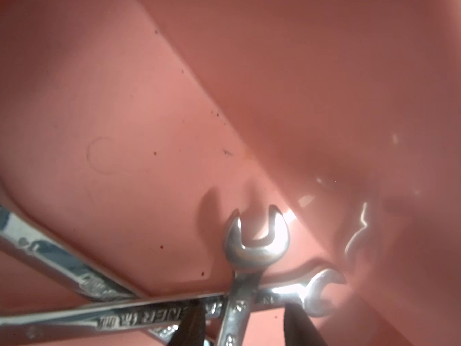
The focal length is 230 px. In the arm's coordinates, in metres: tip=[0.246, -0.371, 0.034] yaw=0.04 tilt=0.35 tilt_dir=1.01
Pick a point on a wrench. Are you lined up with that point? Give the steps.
Wrench: pixel (257, 255)
Spot straight below the gripper: (244, 291)
Error right in the picture ≈ 0.006 m
Error up in the picture ≈ 0.018 m
Picture right, in the arm's axes = (cos(yaw), sin(yaw)) = (cos(0.04), sin(0.04)) = (0.999, 0.040)
Picture up, in the arm's axes = (-sin(yaw), cos(yaw)) = (-0.040, 0.999)
Move = error right × picture right + error up × picture up = 0.006 × (0.999, 0.040) + 0.018 × (-0.040, 0.999) = (0.005, 0.018) m
New position = tip + move = (0.246, -0.371) + (0.005, 0.018) = (0.251, -0.353) m
Length of the move = √(0.005² + 0.018²) = 0.019 m
Lined up (within 0.02 m)? 0.019 < 0.02, so yes
